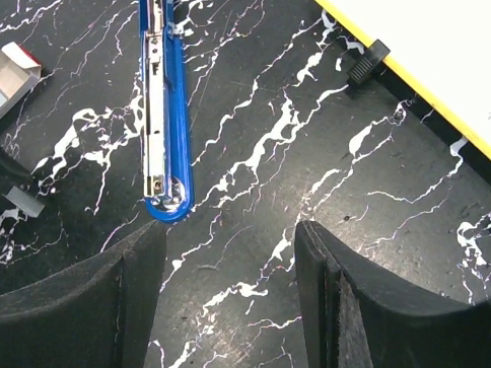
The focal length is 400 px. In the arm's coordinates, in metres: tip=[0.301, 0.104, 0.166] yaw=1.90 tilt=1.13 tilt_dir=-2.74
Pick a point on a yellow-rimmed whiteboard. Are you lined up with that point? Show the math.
Yellow-rimmed whiteboard: pixel (473, 14)
Where the gripper would land, going straight down: (266, 254)
Offset right in the image ≈ 0.139 m
Offset up in the image ≈ 0.144 m
Image right, in the arm's axes = (cos(yaw), sin(yaw)) = (cos(1.90), sin(1.90)) = (-0.323, 0.946)
Image up, in the arm's axes = (-sin(yaw), cos(yaw)) = (-0.946, -0.323)
Move = offset right · image right + offset up · image up = 0.139 · (-0.323, 0.946) + 0.144 · (-0.946, -0.323) = (-0.181, 0.085) m
Goal = tip + move = (0.301, 0.104) + (-0.181, 0.085) = (0.120, 0.189) m
Length of the move = √((-0.181)² + 0.085²) = 0.200 m
Lined up (within 0.02 m)? 0.200 ≥ 0.02, so no
